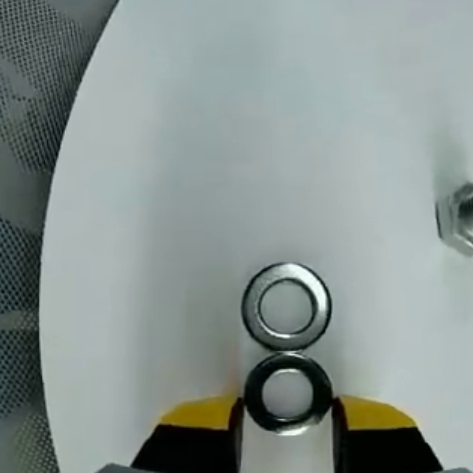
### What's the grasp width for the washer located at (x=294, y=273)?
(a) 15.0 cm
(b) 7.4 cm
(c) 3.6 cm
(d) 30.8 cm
(c)

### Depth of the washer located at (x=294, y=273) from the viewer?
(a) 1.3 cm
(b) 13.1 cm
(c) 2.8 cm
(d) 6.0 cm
(b)

